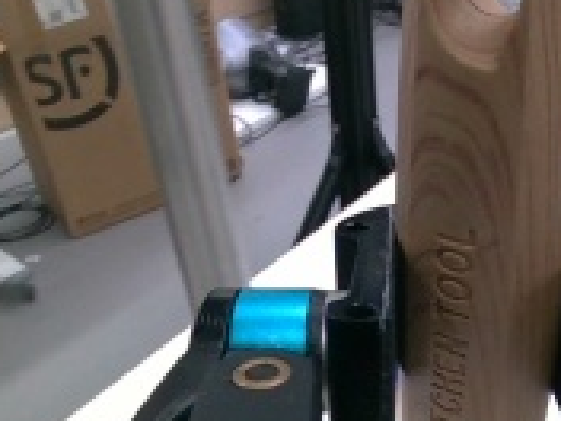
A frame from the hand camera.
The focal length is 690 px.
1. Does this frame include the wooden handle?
Yes
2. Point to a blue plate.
Not in this picture
